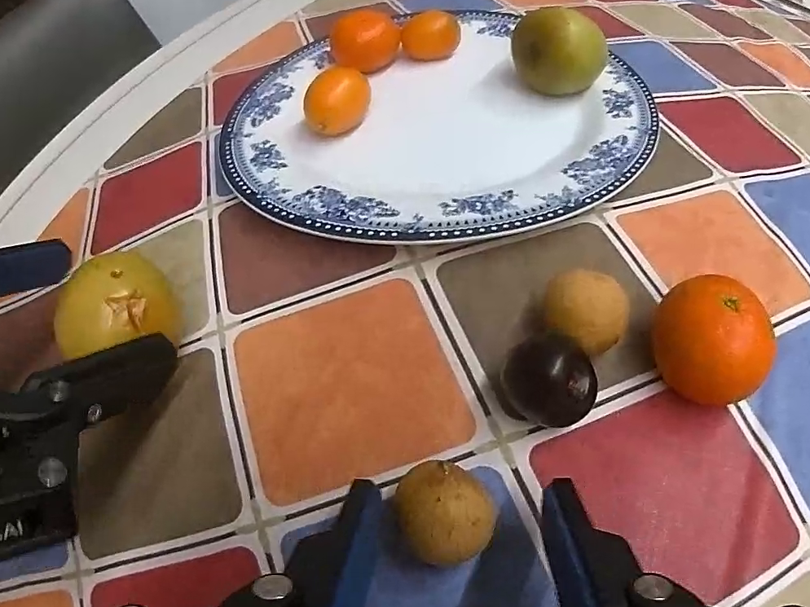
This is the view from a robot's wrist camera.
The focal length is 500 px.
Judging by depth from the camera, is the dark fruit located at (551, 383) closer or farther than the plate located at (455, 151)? closer
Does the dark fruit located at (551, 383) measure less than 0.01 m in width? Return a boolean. False
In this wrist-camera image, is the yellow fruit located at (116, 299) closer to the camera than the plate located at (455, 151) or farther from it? closer
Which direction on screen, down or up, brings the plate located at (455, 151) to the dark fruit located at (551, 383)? down
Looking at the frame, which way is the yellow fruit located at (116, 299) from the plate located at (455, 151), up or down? down
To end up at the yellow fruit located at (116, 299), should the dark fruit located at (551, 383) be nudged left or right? left
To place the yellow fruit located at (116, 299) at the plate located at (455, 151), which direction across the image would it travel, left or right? right
